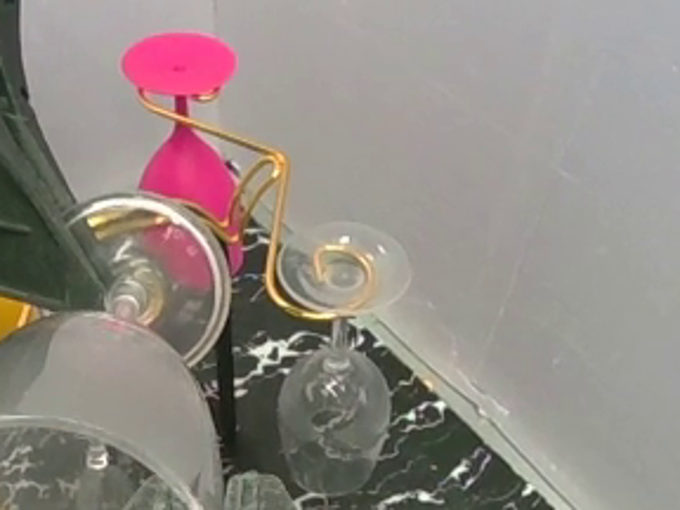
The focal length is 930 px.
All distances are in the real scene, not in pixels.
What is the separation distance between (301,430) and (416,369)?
287 millimetres

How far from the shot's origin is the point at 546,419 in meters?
0.755

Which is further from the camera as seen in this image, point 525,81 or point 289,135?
point 289,135

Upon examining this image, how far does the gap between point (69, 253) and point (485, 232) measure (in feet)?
1.572

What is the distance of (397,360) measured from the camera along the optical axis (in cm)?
83.7

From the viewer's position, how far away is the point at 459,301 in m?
0.793

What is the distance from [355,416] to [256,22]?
0.468 m

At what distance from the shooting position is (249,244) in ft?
3.051

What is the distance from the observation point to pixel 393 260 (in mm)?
486

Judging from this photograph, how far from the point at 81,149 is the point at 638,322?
0.552 m

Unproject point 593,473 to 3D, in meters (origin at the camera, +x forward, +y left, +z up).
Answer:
(0.733, -0.199, -0.172)

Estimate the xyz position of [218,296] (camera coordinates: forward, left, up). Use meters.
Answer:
(0.333, 0.044, -0.015)

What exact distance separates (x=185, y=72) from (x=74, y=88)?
0.980 ft

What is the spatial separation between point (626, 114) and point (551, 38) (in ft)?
0.236

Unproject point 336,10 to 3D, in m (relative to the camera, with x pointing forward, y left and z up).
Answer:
(0.791, 0.005, 0.196)

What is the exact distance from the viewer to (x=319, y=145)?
0.875 metres

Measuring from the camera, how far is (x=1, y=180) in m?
0.306

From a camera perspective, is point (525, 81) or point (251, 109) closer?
point (525, 81)

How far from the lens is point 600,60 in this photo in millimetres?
609

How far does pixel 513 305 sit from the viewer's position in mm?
743
